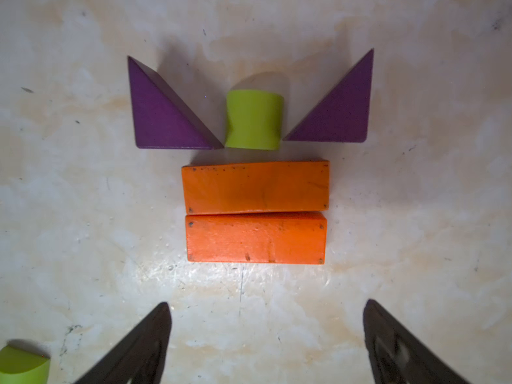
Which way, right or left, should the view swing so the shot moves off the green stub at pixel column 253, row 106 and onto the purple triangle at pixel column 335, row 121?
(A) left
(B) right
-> (B)
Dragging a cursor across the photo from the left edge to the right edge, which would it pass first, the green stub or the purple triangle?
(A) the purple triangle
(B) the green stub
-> (B)
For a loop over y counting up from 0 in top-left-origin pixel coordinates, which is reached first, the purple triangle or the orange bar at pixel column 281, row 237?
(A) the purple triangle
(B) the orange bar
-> (A)
